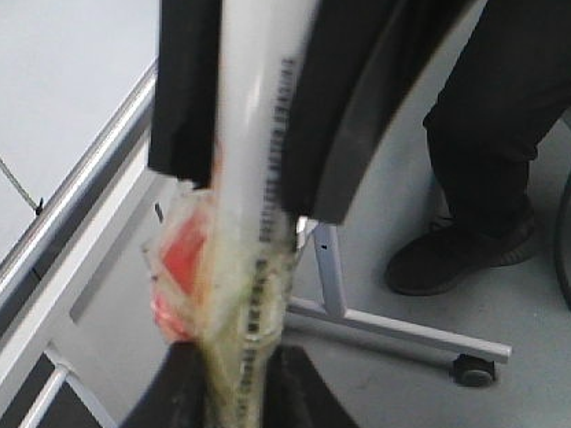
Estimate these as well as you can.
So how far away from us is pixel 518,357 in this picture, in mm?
1211
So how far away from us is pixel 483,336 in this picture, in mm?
1243
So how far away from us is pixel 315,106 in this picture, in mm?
85
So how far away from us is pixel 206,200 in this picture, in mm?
96
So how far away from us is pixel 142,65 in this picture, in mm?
482
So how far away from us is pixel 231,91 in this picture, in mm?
86
